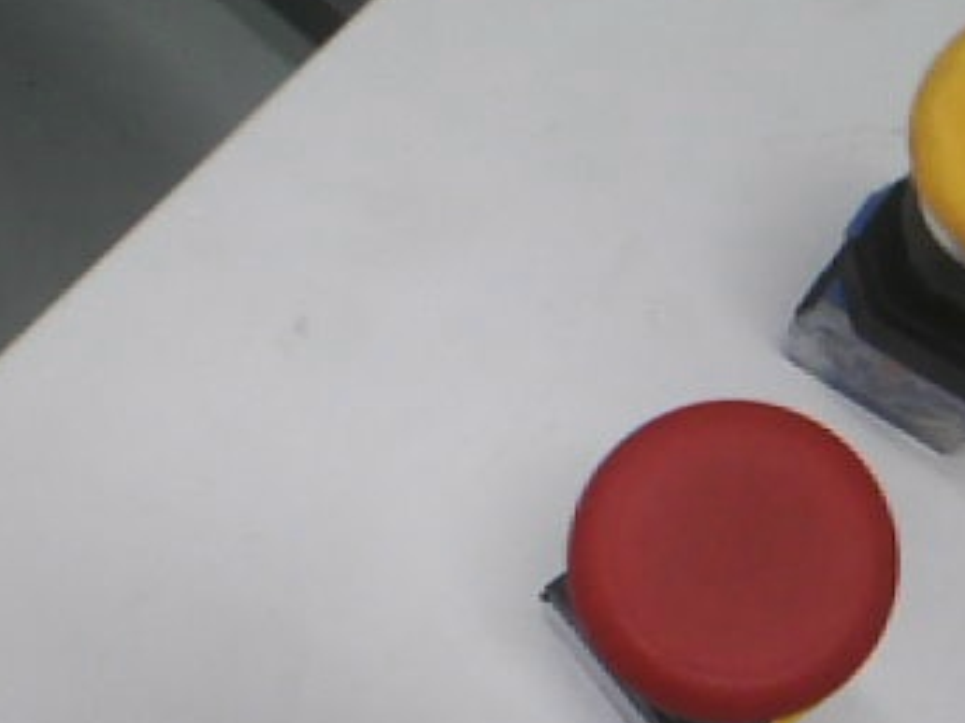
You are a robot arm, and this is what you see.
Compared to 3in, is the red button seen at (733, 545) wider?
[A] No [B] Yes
[A] No
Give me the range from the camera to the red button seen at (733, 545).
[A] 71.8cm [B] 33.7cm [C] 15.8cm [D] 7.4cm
[C] 15.8cm
